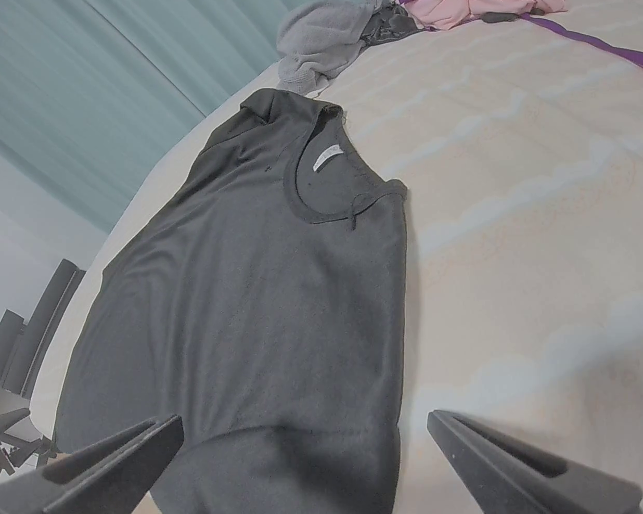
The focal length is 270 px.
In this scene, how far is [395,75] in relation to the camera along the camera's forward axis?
0.949 feet

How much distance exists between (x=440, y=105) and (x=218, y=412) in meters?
0.275

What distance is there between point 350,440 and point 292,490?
34mm

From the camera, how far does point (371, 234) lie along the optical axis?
156 millimetres

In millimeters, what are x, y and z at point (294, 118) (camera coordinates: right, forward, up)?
(-33, 335, 182)

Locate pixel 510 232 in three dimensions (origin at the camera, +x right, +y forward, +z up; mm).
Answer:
(88, 113, 13)

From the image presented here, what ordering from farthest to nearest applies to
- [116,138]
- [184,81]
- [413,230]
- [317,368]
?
[116,138], [184,81], [413,230], [317,368]

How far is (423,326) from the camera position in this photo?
0.111 meters

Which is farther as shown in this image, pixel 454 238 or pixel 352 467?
pixel 454 238

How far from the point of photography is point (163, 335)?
215mm

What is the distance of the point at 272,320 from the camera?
15.5 cm

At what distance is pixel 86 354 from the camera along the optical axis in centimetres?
32.9

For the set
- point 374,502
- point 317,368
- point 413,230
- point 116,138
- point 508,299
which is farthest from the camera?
point 116,138

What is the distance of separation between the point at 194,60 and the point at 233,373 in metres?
1.763

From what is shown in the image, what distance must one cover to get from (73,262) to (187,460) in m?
2.697

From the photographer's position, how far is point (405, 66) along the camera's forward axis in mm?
291

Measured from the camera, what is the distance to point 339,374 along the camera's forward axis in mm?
110

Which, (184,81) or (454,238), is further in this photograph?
(184,81)

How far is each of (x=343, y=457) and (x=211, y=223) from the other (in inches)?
10.68

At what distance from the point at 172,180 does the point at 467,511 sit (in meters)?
0.796

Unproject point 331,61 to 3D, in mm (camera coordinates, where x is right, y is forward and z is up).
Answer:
(21, 401, 327)

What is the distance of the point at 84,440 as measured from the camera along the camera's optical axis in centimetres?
19.8

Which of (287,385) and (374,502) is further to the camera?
(287,385)
